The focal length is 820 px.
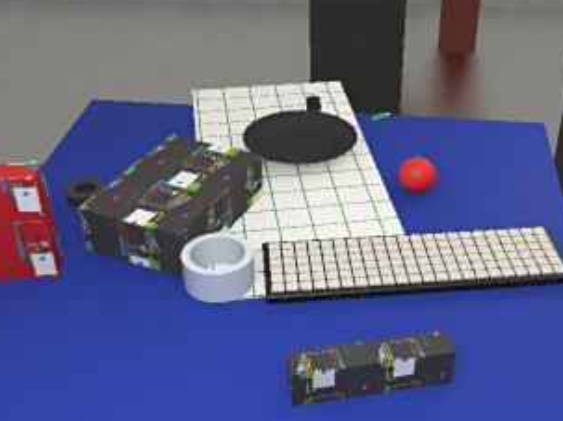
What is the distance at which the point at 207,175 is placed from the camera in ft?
4.12

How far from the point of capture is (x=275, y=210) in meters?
1.30

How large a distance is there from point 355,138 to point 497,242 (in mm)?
372

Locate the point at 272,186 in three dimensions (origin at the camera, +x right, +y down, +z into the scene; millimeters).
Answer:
(-15, -39, 1367)

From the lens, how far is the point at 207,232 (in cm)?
120.2

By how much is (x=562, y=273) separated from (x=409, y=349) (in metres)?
0.31

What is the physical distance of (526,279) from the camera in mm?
1114

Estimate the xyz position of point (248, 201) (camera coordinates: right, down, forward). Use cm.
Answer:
(-5.2, -1.4, 130.1)

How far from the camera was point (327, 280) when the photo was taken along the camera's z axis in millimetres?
1121

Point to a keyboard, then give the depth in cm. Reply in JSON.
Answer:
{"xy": [411, 264], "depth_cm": 114.7}

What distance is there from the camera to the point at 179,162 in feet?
4.24

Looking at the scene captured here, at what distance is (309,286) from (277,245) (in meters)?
0.11

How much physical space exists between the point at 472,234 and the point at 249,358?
400 millimetres

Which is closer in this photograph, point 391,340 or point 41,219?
point 391,340

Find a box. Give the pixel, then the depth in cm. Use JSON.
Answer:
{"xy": [12, 219], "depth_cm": 112.8}

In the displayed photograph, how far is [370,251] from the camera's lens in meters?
1.18

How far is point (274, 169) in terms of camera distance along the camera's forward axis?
1413 millimetres
